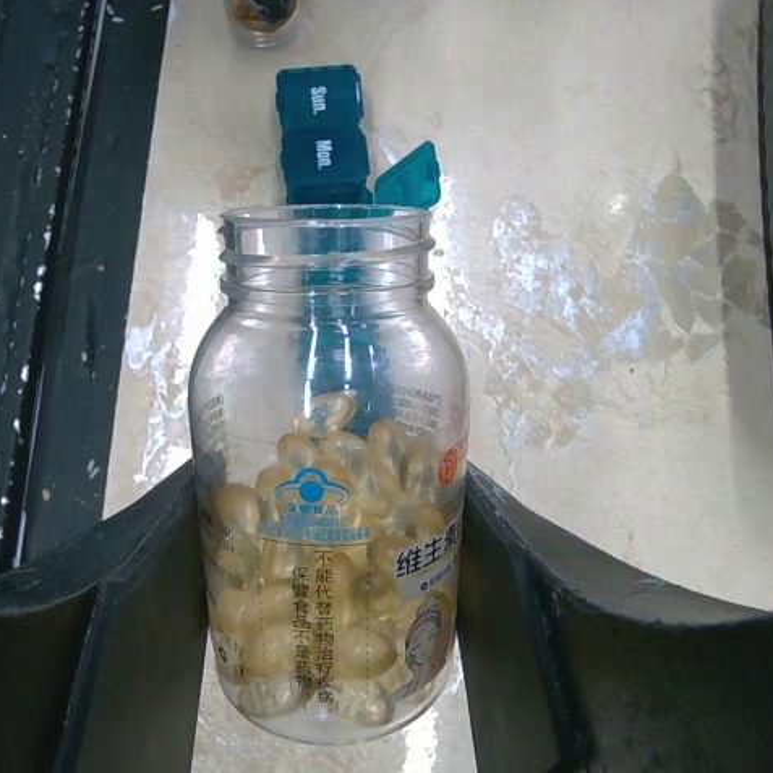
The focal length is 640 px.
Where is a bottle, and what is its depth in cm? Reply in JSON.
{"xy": [329, 396], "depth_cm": 9.7}
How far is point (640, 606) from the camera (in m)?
0.065
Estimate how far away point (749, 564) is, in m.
0.283
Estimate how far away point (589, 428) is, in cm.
29.4
